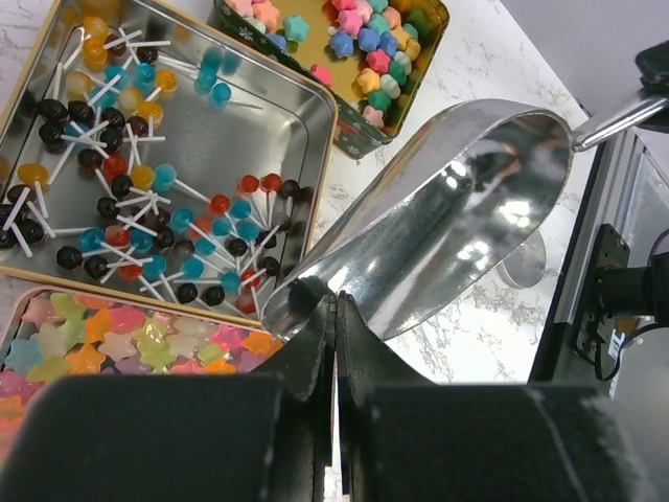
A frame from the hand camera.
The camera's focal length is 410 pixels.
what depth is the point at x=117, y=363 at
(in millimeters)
I'd say 257 mm.

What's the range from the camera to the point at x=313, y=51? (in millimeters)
Estimated at 372 mm.

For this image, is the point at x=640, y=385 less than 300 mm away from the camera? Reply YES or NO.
NO

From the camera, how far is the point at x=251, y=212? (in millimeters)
Approximately 315 mm.

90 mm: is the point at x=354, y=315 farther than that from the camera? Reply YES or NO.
YES

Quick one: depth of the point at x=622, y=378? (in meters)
I'd say 0.564 m.

